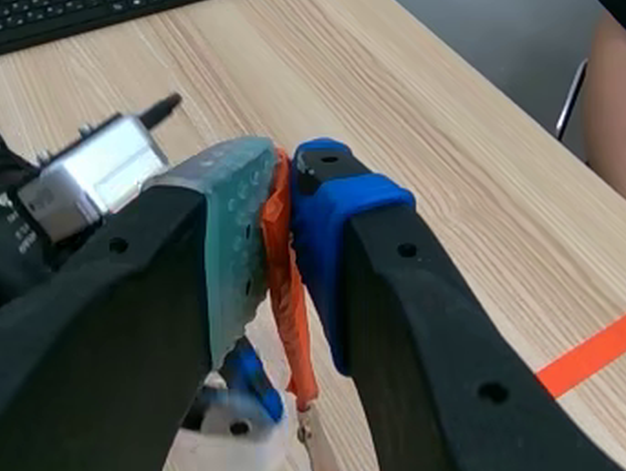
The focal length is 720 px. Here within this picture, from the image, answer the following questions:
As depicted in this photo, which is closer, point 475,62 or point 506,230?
point 506,230

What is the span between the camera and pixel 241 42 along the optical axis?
68.7 cm

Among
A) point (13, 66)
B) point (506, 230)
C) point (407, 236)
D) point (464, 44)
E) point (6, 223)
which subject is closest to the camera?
point (407, 236)

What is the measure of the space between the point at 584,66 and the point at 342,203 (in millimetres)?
739

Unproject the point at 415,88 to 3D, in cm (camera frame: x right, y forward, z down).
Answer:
(9.4, 64.5, -13.5)

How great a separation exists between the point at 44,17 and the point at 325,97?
11.49 inches

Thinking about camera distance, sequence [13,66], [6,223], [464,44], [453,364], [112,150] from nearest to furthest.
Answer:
1. [453,364]
2. [112,150]
3. [6,223]
4. [13,66]
5. [464,44]

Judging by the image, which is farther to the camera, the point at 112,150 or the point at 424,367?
the point at 112,150

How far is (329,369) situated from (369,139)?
216 mm

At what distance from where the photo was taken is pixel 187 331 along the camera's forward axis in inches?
3.98

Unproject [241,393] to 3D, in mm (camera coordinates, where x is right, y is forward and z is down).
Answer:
(-29, 308, 65)

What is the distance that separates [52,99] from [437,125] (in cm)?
34.2

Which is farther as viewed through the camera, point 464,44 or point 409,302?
point 464,44

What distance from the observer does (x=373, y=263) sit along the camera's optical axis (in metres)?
0.089

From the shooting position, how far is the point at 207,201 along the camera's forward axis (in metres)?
0.102

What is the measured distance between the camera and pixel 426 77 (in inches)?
25.75

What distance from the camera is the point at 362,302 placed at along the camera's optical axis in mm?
97

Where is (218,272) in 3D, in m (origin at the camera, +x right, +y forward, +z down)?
(-0.014, 0.109, 0.005)

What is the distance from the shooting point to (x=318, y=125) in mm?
616

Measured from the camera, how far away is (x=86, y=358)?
3.04 inches

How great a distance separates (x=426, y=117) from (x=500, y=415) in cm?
57.4

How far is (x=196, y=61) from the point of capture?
671mm

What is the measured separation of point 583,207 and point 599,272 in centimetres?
6.3
